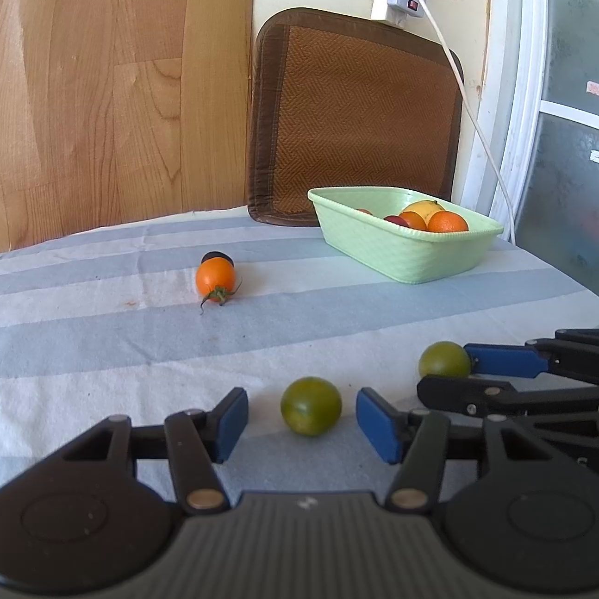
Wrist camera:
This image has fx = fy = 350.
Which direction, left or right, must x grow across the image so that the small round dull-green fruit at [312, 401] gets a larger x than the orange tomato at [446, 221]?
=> left
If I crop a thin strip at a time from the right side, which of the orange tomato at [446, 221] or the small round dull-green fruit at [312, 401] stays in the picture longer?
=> the small round dull-green fruit
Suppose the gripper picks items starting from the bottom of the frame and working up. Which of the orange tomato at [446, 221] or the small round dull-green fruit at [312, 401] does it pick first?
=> the small round dull-green fruit
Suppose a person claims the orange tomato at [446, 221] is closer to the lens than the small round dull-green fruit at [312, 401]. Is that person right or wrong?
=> wrong
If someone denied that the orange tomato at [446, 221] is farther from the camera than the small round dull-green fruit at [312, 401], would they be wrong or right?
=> wrong
